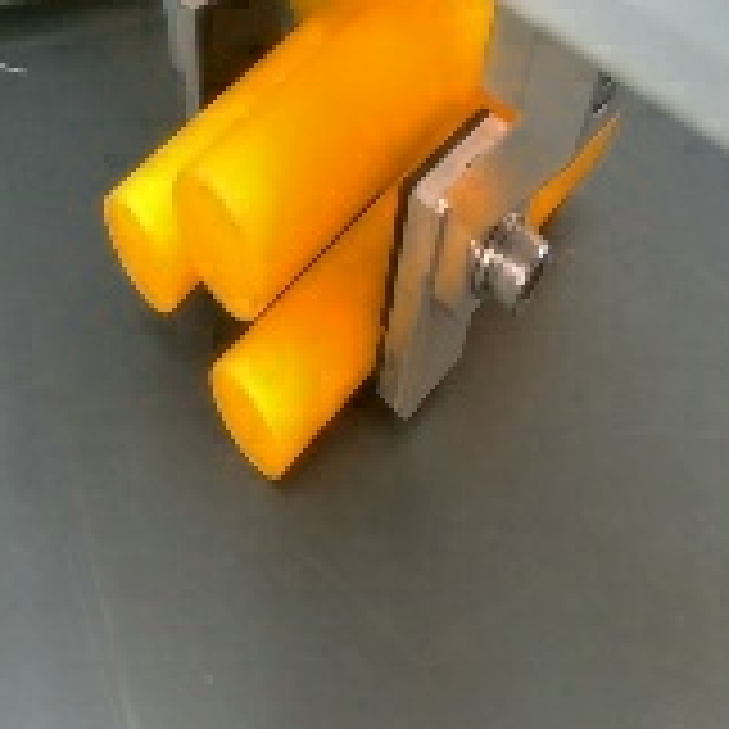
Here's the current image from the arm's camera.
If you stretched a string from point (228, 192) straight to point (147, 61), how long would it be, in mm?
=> It comes to 99mm.
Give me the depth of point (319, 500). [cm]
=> 13.1cm.
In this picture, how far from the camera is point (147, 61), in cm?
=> It's roughly 18.7cm from the lens.
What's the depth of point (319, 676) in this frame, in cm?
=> I'd say 11.5cm.
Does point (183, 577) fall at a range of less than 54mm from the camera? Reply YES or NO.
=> NO
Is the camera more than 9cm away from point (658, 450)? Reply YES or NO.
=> YES
